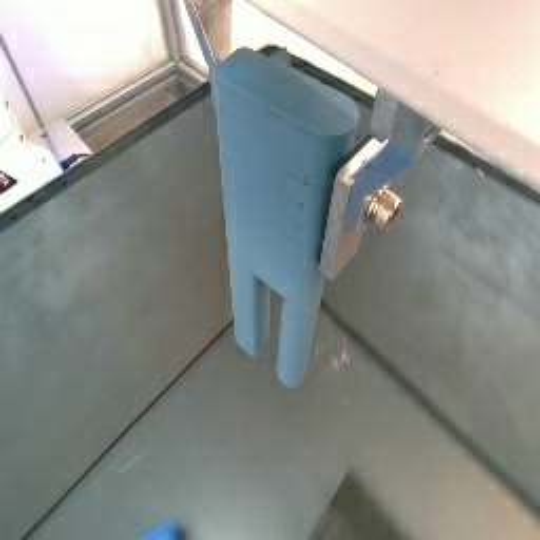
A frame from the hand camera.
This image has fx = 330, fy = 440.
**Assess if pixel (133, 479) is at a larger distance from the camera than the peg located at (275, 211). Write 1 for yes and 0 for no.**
1

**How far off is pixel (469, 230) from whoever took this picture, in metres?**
0.372m

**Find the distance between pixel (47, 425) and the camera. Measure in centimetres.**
34.8cm

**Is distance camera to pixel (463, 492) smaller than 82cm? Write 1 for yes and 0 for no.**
1

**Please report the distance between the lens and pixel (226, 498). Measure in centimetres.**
35.5cm

